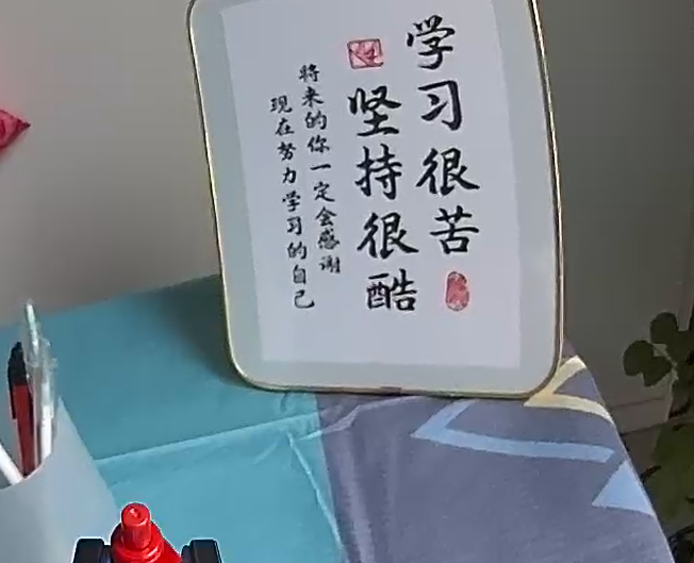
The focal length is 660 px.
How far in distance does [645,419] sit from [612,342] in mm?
186

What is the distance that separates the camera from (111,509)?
11.35 inches

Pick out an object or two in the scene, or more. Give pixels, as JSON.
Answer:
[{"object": "clear pen", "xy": [42, 387]}]

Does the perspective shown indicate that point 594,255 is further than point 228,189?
Yes

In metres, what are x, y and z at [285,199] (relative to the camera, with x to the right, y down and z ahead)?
(-0.033, -0.046, 0.365)

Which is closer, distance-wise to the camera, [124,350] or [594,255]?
[124,350]

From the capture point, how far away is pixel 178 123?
0.64m

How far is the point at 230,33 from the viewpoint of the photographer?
0.35m

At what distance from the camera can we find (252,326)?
1.254 feet

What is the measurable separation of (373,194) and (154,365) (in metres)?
0.19

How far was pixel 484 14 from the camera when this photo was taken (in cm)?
32.4

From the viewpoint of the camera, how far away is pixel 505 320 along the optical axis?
349 millimetres

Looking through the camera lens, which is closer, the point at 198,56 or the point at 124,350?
the point at 198,56

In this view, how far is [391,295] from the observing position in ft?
1.19

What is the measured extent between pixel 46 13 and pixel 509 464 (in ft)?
1.84

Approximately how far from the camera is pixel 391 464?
12.95 inches

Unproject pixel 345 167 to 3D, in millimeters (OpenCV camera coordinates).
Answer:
(1, -61, 355)

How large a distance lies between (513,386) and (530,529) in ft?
0.28
